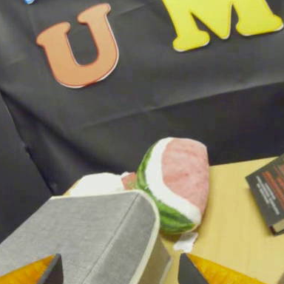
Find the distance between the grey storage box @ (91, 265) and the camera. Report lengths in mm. Around 211 mm
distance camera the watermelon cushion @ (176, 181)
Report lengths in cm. Around 44.0 cm
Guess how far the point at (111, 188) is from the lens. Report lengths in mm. Around 534 mm
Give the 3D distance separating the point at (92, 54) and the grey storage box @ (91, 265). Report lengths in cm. Around 76.6 cm
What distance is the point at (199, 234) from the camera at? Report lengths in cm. Around 44.1 cm
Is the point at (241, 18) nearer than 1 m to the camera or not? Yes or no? Yes
